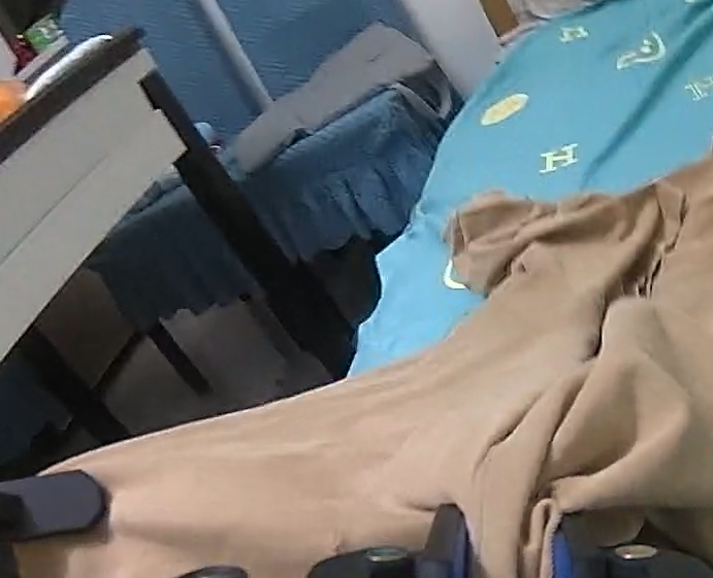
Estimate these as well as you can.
How far does the spot at [412, 22] sit from the spot at [341, 140] in m?
Answer: 0.44
What's nearer the camera in this picture, the spot at [229, 365] or the spot at [272, 196]?
Answer: spot at [272, 196]
Compare the depth of the spot at [412, 22] and the spot at [410, 97]. Which is farther?
Answer: spot at [412, 22]
Work out how far the spot at [398, 340] is from the camera's viewpoint. In m, please.
Answer: 0.70
depth from camera for the spot at [6, 178]
In m, please.
Answer: 0.82
The spot at [341, 140] closer than 0.73 m to the lens?
Answer: no
